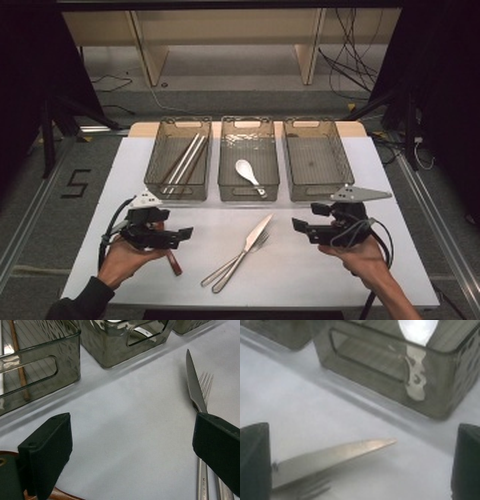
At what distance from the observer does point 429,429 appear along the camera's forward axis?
276 mm

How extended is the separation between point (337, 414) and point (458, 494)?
20.9cm

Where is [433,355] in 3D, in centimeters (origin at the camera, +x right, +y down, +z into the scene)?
(5.1, -3.7, 22.8)

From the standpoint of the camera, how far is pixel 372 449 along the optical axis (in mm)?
243

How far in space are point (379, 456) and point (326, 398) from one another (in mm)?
86

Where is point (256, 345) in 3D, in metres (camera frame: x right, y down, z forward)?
(-0.128, -0.080, 0.388)

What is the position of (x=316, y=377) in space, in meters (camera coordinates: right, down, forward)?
(-0.046, -0.034, 0.336)

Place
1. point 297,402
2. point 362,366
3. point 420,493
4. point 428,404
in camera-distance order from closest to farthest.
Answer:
point 420,493
point 428,404
point 362,366
point 297,402

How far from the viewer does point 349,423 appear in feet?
0.956

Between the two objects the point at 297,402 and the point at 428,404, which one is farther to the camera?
the point at 297,402

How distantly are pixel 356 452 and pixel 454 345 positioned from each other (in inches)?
6.53

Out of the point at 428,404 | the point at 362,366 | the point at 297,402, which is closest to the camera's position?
the point at 428,404

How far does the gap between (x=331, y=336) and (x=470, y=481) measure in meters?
0.225

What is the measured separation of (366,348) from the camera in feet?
0.908

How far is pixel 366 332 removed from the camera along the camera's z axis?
0.833ft

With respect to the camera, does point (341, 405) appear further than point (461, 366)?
Yes

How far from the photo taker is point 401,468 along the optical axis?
255 millimetres

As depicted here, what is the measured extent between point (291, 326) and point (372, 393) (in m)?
0.120

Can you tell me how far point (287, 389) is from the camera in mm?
330

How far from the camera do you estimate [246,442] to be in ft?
0.269

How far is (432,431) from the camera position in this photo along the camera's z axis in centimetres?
27.4

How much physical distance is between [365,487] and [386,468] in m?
0.024

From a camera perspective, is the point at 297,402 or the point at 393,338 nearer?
the point at 393,338
